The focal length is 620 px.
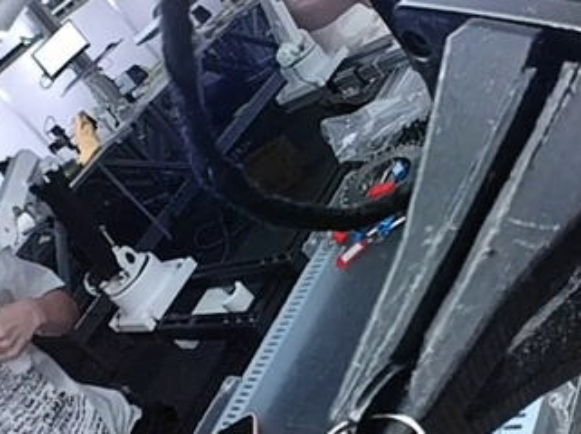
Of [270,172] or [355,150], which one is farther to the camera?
[270,172]

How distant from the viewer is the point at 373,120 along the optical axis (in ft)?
3.124

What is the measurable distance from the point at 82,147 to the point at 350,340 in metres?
3.106

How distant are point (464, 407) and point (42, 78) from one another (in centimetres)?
374.5

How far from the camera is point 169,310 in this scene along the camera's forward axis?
3.333ft

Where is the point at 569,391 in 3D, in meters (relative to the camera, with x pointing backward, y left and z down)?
(-0.432, -0.212, 0.137)

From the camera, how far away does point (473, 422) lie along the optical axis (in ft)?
0.317

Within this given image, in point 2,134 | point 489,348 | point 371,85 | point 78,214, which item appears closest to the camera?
point 489,348

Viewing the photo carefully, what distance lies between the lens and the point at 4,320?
0.859 metres

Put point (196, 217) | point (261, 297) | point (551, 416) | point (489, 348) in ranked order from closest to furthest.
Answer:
1. point (489, 348)
2. point (551, 416)
3. point (261, 297)
4. point (196, 217)

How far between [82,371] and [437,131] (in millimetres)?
1093

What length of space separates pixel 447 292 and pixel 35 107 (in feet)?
12.152

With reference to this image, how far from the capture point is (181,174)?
3656mm

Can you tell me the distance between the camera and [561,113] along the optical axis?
8.9 centimetres

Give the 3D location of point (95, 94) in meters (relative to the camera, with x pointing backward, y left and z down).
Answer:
(-3.479, 1.155, -0.701)

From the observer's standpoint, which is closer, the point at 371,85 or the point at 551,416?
the point at 551,416

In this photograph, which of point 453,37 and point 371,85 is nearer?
point 453,37

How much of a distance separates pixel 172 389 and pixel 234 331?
0.170 metres

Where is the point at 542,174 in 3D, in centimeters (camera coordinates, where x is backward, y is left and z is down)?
(-8.8, -3.8, -0.6)

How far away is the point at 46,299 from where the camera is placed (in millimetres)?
939

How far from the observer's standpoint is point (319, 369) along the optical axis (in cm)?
67.1

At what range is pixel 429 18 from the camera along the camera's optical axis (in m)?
0.121

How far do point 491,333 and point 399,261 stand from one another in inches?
0.77
